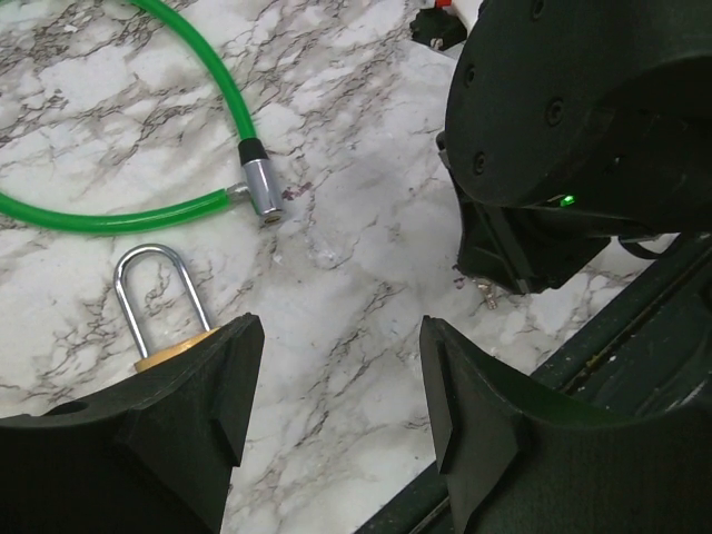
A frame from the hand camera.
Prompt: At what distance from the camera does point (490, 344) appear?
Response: I'd say 12.5 inches.

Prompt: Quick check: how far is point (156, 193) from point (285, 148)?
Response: 3.7 inches

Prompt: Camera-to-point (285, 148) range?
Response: The camera is 12.6 inches from point (285, 148).

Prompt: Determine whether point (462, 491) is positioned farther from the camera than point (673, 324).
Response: no

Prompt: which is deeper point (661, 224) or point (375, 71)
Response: Point (375, 71) is the farther one.

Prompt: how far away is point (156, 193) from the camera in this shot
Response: Around 11.8 inches.

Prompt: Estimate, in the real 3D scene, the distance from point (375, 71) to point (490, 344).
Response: It's about 9.0 inches.

